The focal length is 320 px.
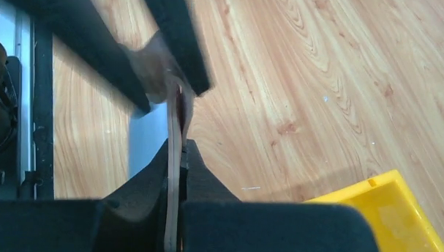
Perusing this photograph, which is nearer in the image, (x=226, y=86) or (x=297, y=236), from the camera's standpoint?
(x=297, y=236)

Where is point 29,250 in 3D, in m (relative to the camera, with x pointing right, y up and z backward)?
(-0.019, -0.012, -0.030)

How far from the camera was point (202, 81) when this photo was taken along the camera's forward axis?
0.281 ft

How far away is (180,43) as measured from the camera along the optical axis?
7.3 centimetres

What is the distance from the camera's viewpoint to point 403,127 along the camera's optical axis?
455 millimetres

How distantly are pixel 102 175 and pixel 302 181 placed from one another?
23.0 cm

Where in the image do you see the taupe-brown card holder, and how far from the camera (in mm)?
(175, 118), 103 mm

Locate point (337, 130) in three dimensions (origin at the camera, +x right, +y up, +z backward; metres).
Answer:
(0.151, -0.005, -0.429)

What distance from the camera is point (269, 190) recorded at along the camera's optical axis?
14.62 inches

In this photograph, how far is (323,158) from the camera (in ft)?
1.332

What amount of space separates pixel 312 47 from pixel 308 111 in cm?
11.7

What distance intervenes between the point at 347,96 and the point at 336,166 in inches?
4.34

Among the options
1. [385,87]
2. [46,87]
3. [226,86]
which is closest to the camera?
[46,87]

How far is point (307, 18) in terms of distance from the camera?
51.4 centimetres

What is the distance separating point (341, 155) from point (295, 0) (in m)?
0.274

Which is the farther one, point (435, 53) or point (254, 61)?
point (435, 53)

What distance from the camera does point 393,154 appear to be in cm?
43.1

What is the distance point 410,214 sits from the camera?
31.7 cm
